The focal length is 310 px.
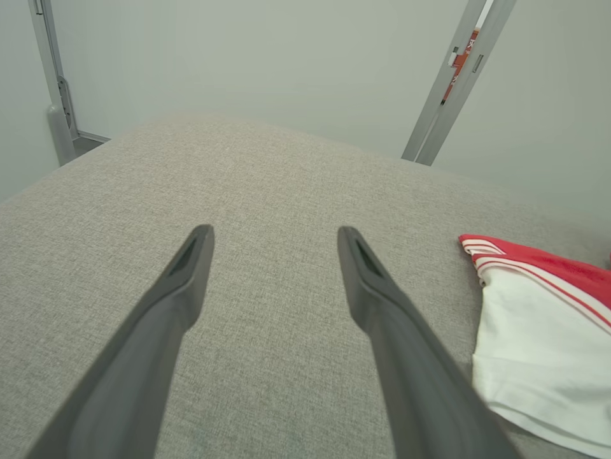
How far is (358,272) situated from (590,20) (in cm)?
81.0

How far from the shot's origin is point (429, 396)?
6.0 cm

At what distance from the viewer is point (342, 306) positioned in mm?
230

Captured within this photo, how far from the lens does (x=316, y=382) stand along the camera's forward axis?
0.189 m

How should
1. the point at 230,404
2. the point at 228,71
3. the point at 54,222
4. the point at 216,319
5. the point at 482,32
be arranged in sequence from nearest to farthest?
the point at 230,404 < the point at 216,319 < the point at 54,222 < the point at 482,32 < the point at 228,71

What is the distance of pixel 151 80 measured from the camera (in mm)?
767

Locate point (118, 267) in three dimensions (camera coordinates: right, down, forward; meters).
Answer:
(-0.136, 0.028, 0.211)

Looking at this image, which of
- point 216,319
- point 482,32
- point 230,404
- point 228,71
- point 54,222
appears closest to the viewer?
point 230,404

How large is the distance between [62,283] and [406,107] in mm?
735

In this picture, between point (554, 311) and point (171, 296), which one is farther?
point (554, 311)

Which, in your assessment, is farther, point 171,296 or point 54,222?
point 54,222

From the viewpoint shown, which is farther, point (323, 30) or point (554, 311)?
point (323, 30)

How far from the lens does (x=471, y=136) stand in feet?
2.430

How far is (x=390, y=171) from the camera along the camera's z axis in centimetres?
41.9

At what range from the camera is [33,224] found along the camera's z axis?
0.227 meters

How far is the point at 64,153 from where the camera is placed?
2.207 ft

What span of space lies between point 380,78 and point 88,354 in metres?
0.730

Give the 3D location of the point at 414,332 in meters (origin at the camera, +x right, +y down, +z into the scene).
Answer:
(0.023, 0.022, 0.071)

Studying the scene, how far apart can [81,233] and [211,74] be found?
0.648 m

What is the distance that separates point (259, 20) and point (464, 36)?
42.2cm

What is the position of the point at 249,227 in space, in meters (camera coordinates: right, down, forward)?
(-0.050, -0.002, 0.268)

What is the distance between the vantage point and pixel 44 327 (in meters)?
0.171

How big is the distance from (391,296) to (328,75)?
28.75 inches
